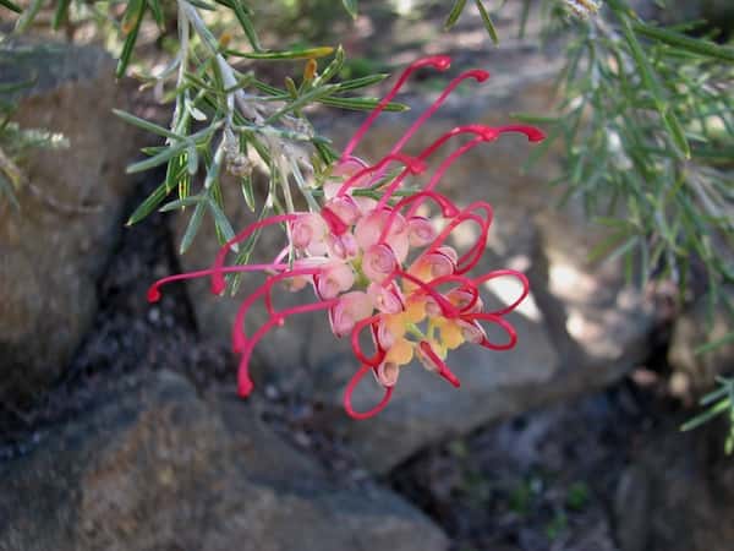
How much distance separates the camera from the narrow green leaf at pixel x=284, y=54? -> approximately 24.3 cm
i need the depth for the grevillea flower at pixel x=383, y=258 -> approximately 21.2 cm
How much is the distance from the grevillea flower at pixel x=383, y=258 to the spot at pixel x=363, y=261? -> approximately 0.5 cm
